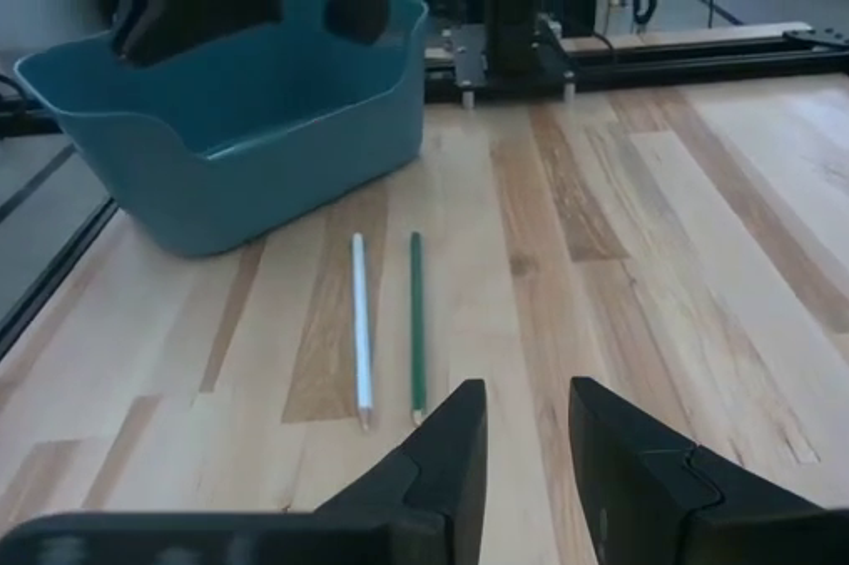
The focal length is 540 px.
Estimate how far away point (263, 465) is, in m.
0.270
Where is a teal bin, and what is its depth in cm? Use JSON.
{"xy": [228, 136], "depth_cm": 51.7}
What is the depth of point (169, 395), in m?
0.305
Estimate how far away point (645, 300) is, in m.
0.345
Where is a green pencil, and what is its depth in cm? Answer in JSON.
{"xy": [416, 236], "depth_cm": 40.2}
